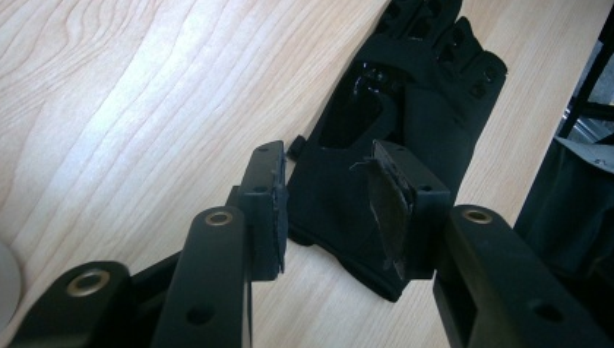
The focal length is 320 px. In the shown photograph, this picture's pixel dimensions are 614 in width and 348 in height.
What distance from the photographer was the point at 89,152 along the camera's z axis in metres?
0.159

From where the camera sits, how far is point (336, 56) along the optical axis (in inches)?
8.05

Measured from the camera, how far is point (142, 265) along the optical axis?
154mm

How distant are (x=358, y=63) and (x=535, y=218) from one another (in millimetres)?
167

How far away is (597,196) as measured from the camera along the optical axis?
0.235 metres

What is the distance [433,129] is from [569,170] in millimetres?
139

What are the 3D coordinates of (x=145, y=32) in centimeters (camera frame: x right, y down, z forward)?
(-9.1, -8.0, 17.8)

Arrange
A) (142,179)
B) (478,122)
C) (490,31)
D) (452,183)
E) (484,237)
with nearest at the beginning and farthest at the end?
(484,237), (142,179), (452,183), (478,122), (490,31)

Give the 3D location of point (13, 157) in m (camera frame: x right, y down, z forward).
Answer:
(-0.140, -0.008, 0.151)

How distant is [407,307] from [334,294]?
1.76 inches

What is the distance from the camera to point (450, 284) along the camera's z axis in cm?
7.6

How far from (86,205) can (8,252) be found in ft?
0.111

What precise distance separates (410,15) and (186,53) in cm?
14.3

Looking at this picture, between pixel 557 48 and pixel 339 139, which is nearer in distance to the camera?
pixel 339 139

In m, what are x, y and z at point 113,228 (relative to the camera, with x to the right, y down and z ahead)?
(-0.095, 0.027, 0.154)

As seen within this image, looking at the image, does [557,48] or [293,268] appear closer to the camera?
[293,268]

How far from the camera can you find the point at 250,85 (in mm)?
186

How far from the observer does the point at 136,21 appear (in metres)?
0.179

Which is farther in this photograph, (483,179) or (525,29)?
(525,29)

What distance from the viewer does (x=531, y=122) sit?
0.755ft

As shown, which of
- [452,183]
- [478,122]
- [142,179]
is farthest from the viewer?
[478,122]

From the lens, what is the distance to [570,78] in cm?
24.9

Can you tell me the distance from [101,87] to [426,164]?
179mm
